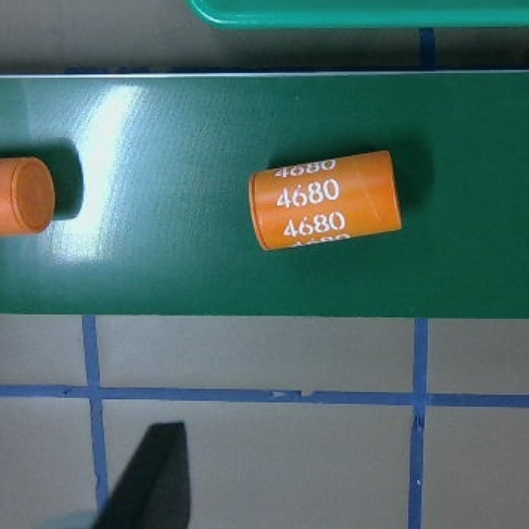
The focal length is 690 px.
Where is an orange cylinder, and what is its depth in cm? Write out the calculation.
Location: (341, 198)
Edges: (252, 213), (395, 189)
Size in the image = sqrt((395 - 252)^2 + (213 - 189)^2) = 145 px
Actual size: about 8.0 cm
Depth = focal length * actual size / size in the image = 690 * 8.0 / 145 = 38.1 cm
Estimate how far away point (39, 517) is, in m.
0.552
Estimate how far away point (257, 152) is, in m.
0.416
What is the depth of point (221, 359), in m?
0.516
